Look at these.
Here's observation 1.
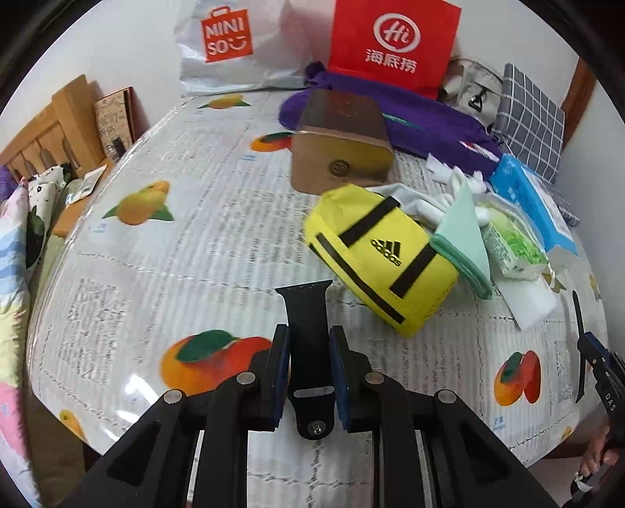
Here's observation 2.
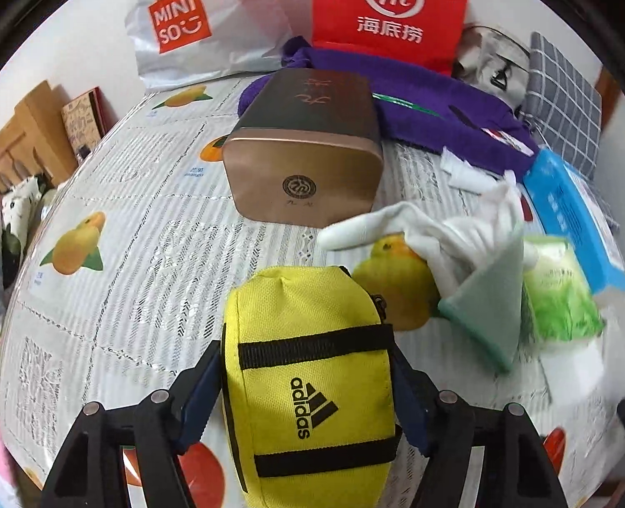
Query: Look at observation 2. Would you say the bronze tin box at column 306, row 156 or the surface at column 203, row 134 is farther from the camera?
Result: The surface at column 203, row 134.
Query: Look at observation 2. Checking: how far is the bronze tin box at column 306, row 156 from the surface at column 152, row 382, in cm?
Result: 14.1 cm.
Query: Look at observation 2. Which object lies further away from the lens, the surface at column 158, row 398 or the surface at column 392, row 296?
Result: The surface at column 392, row 296.
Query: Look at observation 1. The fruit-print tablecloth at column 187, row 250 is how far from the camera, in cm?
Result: 16.9 cm.
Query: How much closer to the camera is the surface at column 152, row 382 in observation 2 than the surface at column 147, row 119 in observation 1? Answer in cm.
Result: 39.9 cm.
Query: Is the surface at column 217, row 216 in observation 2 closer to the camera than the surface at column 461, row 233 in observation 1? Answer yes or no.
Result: No.
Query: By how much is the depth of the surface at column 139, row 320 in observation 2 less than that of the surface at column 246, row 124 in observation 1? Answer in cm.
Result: 14.9 cm.
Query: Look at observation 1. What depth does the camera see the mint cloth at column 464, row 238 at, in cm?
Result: 13.9 cm.
